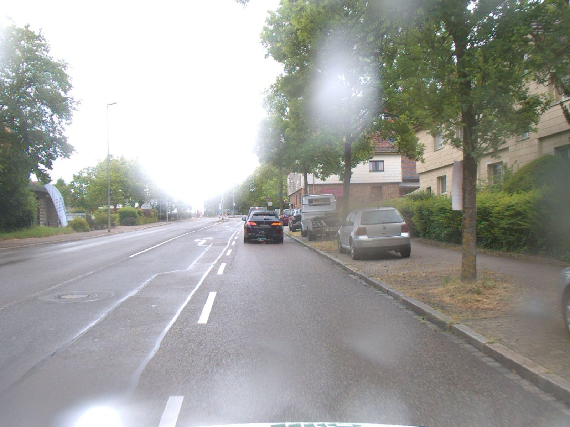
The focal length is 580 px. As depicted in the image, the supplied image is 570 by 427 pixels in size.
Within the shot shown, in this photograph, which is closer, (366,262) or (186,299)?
(186,299)

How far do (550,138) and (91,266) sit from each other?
17.9 meters

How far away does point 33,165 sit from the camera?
34.2 m

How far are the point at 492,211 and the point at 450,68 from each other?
8158 millimetres

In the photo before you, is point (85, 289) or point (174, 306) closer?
point (174, 306)

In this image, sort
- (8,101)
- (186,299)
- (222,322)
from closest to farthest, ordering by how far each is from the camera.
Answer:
(222,322) < (186,299) < (8,101)

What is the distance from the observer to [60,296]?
1028 cm

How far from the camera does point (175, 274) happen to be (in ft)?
45.9

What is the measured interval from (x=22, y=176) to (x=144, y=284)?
29.9 m

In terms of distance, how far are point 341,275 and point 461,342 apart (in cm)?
702

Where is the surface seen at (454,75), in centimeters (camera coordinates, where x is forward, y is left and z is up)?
(1004, -297, 230)

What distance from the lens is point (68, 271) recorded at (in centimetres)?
1508

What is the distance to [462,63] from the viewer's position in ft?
32.5

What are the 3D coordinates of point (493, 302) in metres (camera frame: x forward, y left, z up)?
(8.89, -3.22, -1.32)

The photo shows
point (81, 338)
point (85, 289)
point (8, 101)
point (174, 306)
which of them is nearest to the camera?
point (81, 338)

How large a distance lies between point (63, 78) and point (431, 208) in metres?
24.8

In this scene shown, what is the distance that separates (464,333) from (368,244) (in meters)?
9.20

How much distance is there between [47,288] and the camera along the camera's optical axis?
11.7 metres

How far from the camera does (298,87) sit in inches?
890

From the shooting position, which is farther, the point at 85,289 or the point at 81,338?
the point at 85,289

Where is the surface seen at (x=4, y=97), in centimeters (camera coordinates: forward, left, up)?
(3505, 1710, 675)

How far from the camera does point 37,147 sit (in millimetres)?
34659

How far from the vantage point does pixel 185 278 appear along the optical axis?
42.6 feet
